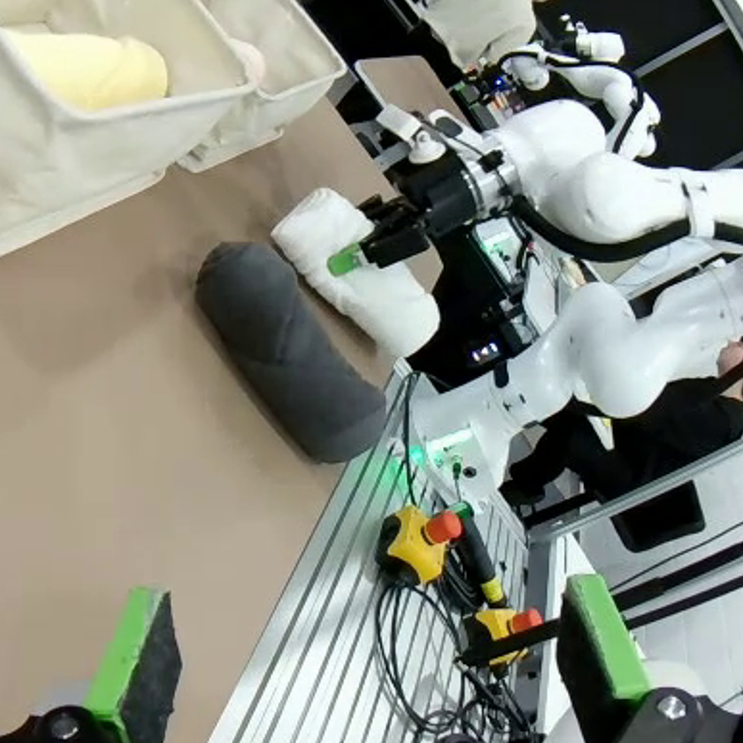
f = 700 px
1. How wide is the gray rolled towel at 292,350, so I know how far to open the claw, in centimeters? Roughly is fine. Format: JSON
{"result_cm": 8}
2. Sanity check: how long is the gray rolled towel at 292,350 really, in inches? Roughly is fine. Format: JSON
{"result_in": 8}
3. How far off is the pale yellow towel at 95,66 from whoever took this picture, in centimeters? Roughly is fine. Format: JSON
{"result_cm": 47}
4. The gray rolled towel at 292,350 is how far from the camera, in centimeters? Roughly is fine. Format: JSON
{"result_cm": 56}
